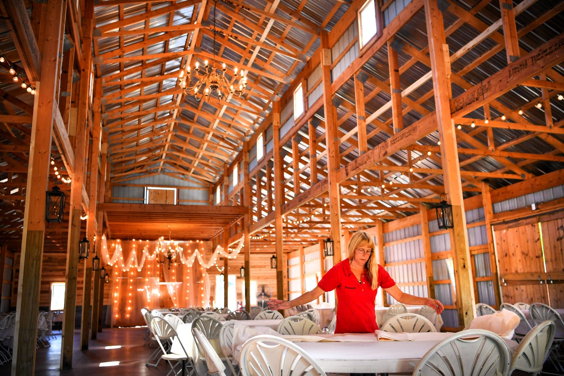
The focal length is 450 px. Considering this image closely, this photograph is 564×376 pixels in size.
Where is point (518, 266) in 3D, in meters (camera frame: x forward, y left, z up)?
(11.88, -6.18, -2.07)

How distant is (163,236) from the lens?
22.7 meters

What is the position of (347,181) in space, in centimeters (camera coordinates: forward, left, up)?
(1114, -162, 15)

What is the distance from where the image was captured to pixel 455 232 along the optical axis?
6.33 m

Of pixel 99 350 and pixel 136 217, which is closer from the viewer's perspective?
pixel 99 350

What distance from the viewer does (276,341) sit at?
8.12 ft

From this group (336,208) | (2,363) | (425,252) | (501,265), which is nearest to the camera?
(2,363)

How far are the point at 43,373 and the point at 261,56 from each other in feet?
35.0

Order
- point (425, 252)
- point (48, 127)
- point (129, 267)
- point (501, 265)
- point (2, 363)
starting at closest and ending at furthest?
point (48, 127) → point (2, 363) → point (501, 265) → point (425, 252) → point (129, 267)

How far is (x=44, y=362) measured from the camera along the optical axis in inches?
353

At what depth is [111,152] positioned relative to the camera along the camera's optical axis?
20156mm

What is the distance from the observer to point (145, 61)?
15008mm

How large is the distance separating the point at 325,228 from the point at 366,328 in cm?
1799

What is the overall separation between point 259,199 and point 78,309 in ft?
38.6

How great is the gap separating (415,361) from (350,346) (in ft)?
1.43

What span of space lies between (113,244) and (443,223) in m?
20.4

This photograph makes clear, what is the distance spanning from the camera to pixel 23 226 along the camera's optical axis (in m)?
5.36

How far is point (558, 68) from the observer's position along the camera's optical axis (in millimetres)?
8250

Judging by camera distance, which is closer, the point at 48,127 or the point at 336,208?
the point at 48,127

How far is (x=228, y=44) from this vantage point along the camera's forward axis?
14.0 metres

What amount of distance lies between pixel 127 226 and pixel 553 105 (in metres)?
16.1

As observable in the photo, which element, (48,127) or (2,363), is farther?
(2,363)

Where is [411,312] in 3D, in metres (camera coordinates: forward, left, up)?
(11.80, -3.36, -3.24)
